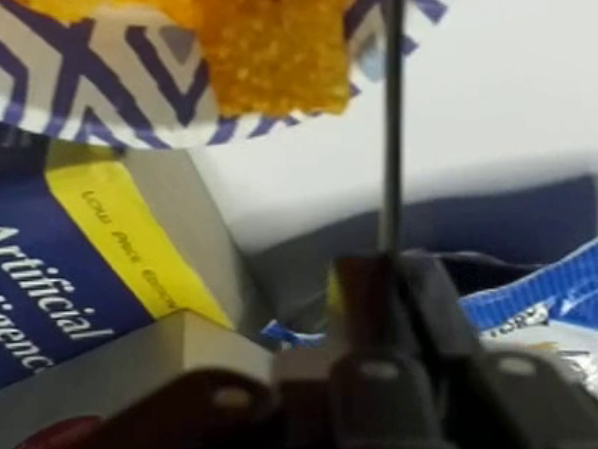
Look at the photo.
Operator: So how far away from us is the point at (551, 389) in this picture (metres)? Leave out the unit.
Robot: 0.129
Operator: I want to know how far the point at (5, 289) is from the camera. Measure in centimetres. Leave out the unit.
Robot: 34.4
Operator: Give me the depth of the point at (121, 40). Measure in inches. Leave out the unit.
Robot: 10.8
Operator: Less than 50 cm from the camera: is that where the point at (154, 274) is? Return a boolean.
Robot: True
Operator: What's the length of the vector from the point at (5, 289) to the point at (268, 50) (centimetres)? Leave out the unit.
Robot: 13.5
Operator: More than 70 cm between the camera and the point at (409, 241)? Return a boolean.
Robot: False
